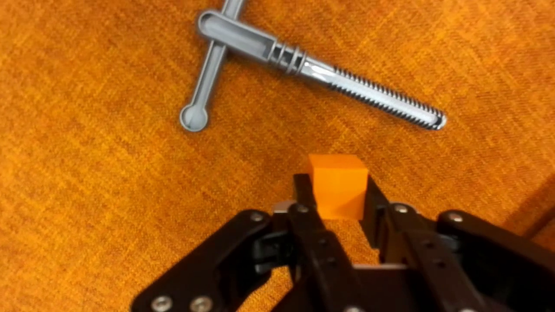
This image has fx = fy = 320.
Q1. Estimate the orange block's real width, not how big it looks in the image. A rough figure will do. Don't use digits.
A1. twenty-six millimetres

